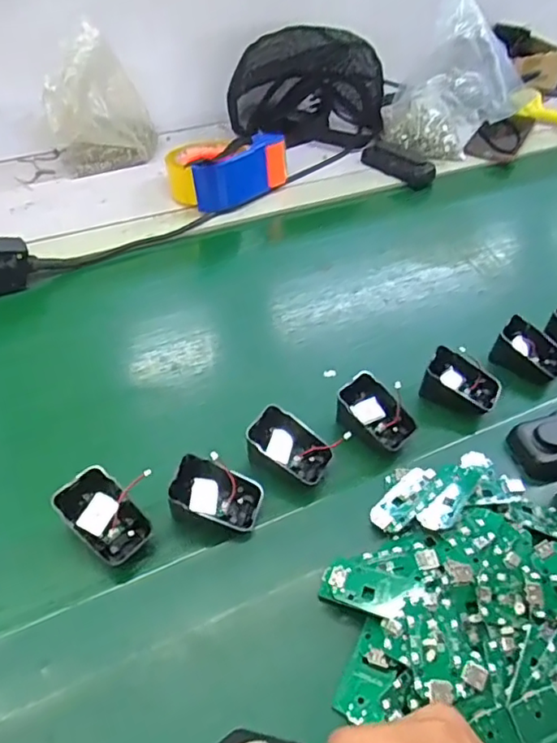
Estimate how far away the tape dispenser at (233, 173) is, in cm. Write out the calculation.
Endpoints: (168, 182), (286, 163)
Physical size ≈ 15.9 cm
Apparent size = √((286 − 168)² + (182 − 163)²) = 120 px
Focal length ≈ 590 px
Distance from the camera = focal length × physical size / apparent size = 590 × 15.9 / 120 = 78.2 cm
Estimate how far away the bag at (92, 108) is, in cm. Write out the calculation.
Endpoints: (81, 22), (136, 164)
Physical size ≈ 20.5 cm
Apparent size = √((136 − 81)² + (164 − 22)²) = 152 px
Distance from the camera = focal length × physical size / apparent size = 590 × 20.5 / 152 = 79.6 cm
